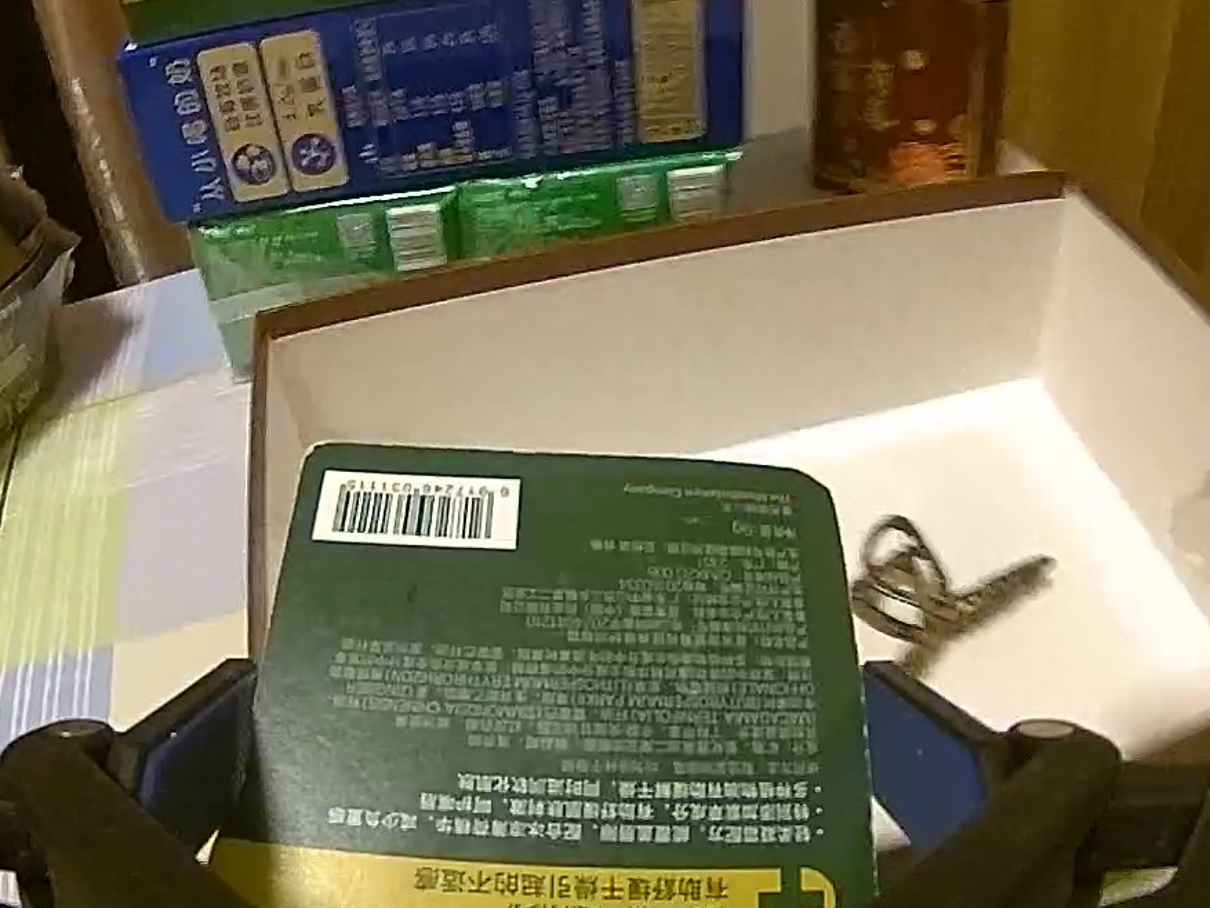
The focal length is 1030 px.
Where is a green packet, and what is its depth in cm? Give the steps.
Location: (507, 215)
Edge pixels: (460, 223), (729, 182)
Span in pixels = √((729 - 460)² + (223 - 182)²) = 272 px
Physical span ≈ 12.8 cm
Distance from the camera = focal length · physical span / span in pixels = 1030 · 12.8 / 272 = 48.5 cm
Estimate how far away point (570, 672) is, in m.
0.145
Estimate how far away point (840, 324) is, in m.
0.424
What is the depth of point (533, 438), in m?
0.430
